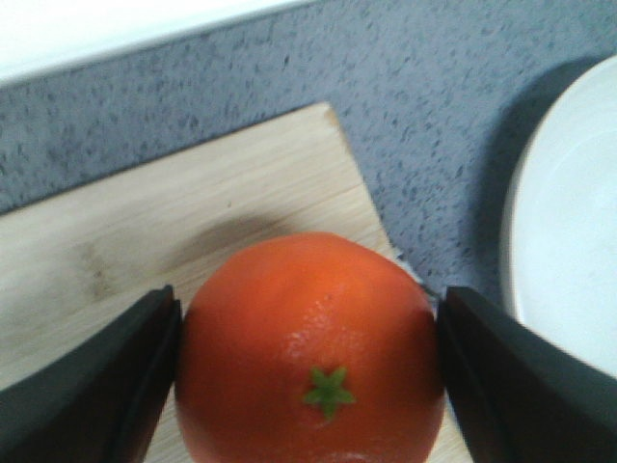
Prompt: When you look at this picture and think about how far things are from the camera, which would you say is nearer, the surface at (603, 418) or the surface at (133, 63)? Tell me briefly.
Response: The surface at (603, 418) is in front.

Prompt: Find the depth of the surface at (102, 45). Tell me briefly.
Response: Somewhere near 16.4 cm.

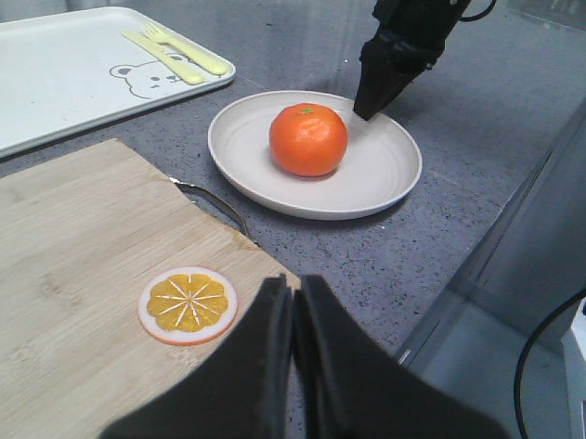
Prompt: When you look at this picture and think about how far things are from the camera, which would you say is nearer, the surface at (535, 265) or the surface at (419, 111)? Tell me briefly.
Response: The surface at (419, 111) is in front.

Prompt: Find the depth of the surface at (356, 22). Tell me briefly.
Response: Somewhere near 76.4 cm.

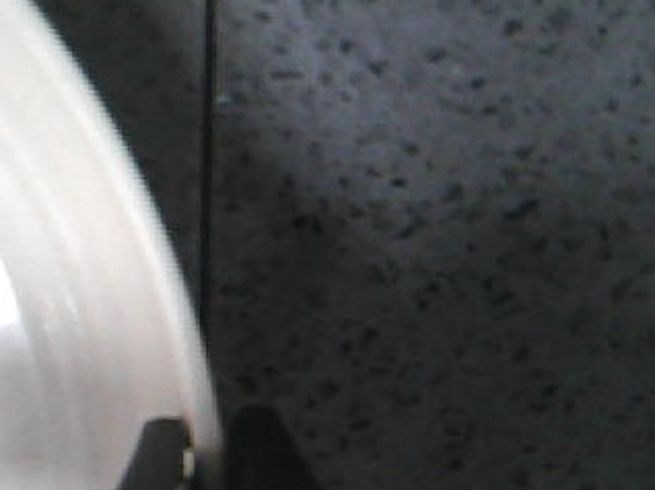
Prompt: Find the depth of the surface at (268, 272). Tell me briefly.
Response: Somewhere near 14.2 cm.

